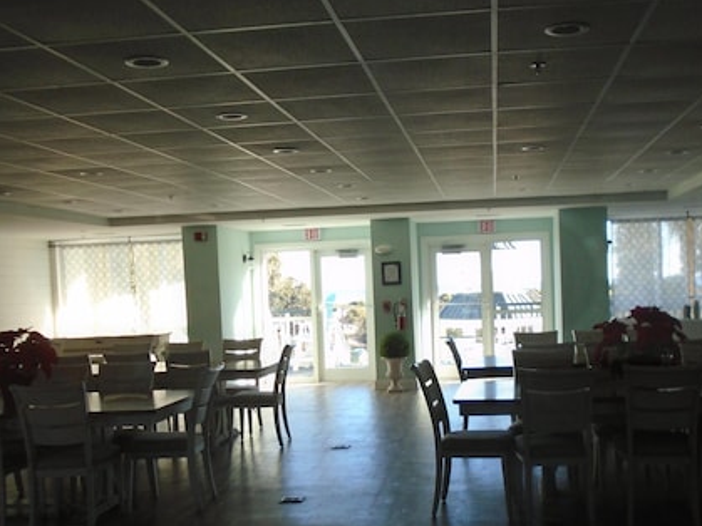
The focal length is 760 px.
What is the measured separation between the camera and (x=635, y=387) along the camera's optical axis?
4246 mm

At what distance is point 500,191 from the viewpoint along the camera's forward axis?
978 cm

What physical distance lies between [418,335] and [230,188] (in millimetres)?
4578

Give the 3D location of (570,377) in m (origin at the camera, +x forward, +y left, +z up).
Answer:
(4.20, -1.24, -0.65)

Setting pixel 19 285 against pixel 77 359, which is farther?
pixel 19 285

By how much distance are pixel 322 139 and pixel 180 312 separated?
7763 mm

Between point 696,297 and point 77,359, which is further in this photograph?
point 696,297

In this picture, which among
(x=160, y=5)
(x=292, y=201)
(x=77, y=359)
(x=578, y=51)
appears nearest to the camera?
(x=160, y=5)

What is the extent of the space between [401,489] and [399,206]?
597 centimetres

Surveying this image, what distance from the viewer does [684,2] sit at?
3303 millimetres

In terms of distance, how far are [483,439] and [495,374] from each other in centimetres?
187

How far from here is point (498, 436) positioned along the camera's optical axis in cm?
469

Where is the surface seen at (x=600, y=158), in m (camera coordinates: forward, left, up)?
(7.29, -2.41, 1.01)

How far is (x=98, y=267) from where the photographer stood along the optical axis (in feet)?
44.1

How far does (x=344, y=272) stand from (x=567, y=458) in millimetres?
8764

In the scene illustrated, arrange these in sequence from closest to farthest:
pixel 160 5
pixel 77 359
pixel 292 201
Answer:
pixel 160 5
pixel 77 359
pixel 292 201

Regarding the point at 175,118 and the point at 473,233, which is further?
the point at 473,233

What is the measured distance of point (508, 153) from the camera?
273 inches

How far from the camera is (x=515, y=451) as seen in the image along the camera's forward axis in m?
4.59

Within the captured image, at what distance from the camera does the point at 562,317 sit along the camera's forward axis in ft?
36.2

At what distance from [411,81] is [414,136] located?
1.61 metres

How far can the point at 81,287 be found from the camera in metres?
13.5

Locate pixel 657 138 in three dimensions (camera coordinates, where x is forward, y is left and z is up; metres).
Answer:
(6.36, -2.60, 1.06)
